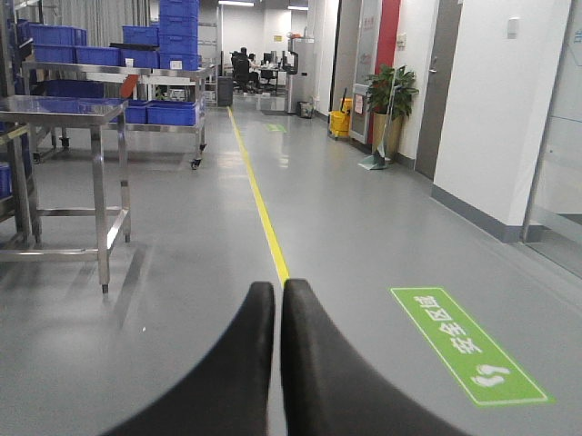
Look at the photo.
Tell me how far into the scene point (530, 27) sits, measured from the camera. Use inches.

103.1 in

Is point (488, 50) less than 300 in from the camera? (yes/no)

yes

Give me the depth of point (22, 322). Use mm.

1730 mm

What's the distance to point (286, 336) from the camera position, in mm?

93 mm

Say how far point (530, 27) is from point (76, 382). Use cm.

285.4 cm

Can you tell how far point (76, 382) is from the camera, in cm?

143.7 cm

